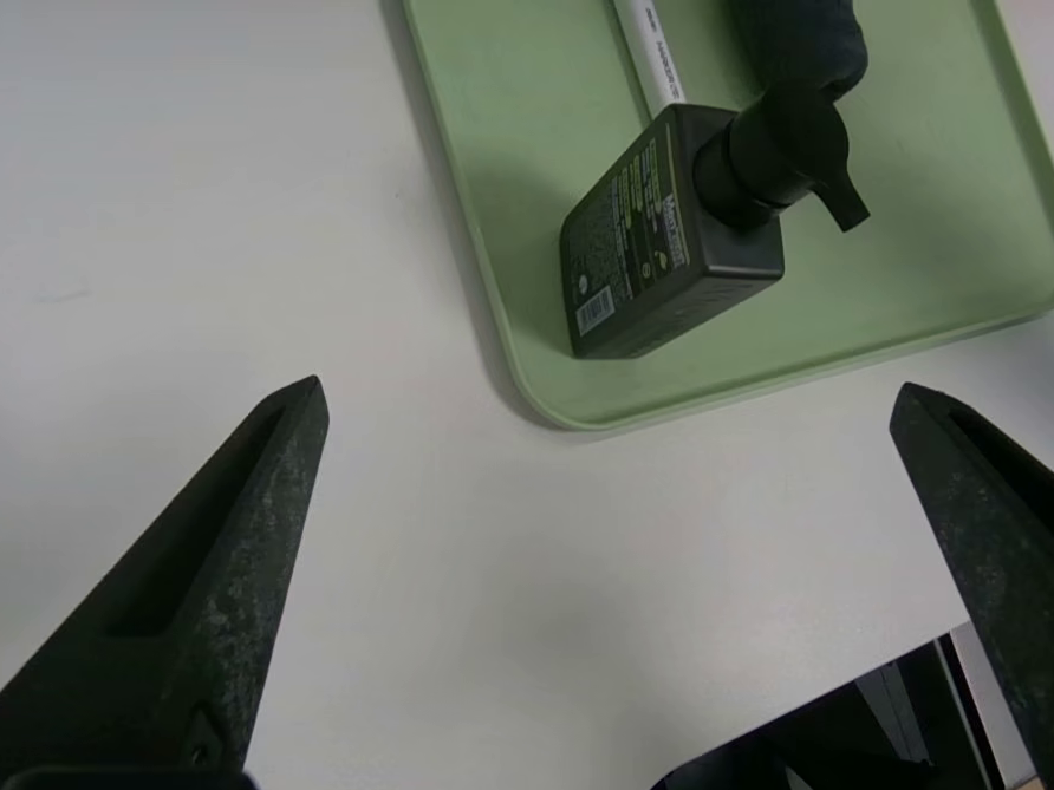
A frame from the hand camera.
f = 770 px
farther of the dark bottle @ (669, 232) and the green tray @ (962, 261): green tray
